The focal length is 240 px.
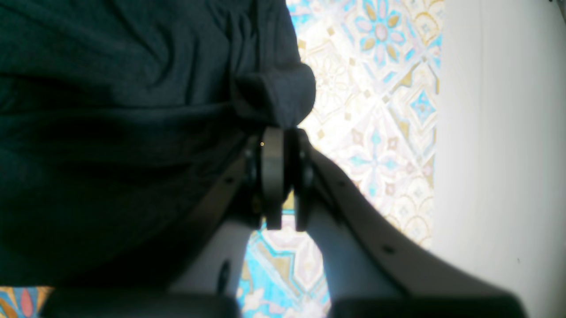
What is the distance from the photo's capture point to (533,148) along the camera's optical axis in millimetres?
356

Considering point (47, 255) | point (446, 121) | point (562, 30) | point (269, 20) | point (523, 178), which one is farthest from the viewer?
point (562, 30)

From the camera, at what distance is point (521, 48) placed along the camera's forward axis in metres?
0.351

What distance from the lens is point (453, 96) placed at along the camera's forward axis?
282 mm

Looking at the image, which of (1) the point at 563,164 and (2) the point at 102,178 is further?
(1) the point at 563,164

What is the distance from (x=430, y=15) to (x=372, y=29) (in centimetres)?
9.3

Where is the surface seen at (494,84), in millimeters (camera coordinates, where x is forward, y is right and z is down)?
(318, 281, -100)

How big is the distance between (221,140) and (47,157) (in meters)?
0.093

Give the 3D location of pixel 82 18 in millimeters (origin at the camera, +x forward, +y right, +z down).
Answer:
(138, -115, -81)

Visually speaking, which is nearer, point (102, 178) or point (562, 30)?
point (102, 178)

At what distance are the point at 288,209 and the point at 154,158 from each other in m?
0.105

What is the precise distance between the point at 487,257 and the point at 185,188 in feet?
1.199

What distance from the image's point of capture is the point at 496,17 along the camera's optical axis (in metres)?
0.328

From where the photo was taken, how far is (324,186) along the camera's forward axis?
3.23 inches

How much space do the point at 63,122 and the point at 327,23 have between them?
207 mm

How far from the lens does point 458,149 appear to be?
0.283 m

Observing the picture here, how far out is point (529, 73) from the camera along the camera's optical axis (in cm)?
35.9

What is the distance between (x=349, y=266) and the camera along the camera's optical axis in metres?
0.068

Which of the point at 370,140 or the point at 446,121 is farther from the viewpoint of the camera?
the point at 446,121

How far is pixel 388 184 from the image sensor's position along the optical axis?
238 millimetres

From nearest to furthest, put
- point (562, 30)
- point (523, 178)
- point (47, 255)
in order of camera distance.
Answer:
point (47, 255), point (523, 178), point (562, 30)

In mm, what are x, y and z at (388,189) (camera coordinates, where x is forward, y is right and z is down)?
(238, 104, 29)

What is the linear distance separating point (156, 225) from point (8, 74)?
0.357ft
